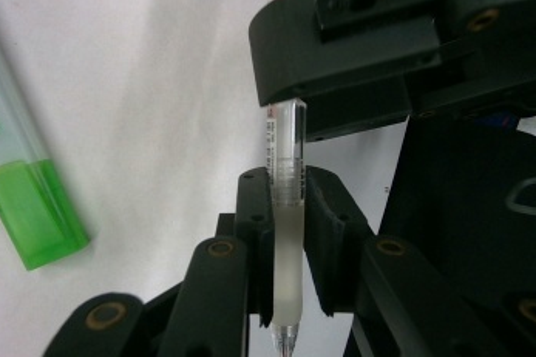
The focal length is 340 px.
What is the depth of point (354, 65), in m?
0.06
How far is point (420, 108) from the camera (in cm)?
11.3
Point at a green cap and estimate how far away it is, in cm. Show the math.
Location: (22, 184)
Edge pixels: (12, 163), (59, 257)
Apparent span = √((59 - 12)² + (257 - 163)²) = 105 px
Actual span ≈ 4.1 cm
Distance = focal length · actual span / apparent span = 340 · 4.1 / 105 = 13.3 cm
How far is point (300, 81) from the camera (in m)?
0.06
